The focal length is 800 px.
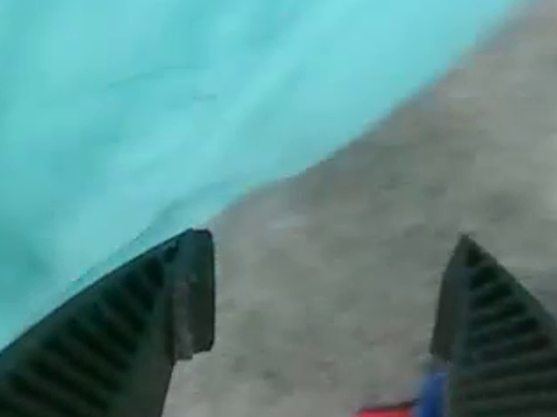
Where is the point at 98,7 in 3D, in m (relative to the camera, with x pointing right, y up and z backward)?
(-0.041, 0.045, -0.176)

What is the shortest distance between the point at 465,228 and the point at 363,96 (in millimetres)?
52

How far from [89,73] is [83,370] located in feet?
0.32

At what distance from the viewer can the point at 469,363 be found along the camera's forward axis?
4.00 inches

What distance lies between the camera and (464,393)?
0.10 m

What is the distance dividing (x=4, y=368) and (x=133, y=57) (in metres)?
0.10

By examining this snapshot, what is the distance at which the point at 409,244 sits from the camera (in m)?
0.22

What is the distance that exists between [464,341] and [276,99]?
10.2cm

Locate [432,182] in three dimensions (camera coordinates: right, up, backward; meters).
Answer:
(0.042, 0.007, -0.216)

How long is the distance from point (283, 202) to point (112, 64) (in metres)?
0.06

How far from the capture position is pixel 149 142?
0.629 ft

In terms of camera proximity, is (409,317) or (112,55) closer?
(112,55)

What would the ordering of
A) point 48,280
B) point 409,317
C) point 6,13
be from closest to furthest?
1. point 6,13
2. point 48,280
3. point 409,317

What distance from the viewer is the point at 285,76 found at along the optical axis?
193mm

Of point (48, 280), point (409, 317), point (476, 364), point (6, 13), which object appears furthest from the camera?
point (409, 317)

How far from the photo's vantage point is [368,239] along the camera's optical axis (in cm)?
22.0

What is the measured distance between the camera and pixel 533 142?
0.716ft

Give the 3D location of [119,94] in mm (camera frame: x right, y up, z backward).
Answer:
(-37, 27, -185)

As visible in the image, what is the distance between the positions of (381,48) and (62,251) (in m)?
0.09

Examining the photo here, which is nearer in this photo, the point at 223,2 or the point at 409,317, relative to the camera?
the point at 223,2

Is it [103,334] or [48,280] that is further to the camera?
[48,280]

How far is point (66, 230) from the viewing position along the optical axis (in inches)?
7.73

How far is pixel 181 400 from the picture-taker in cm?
22.6
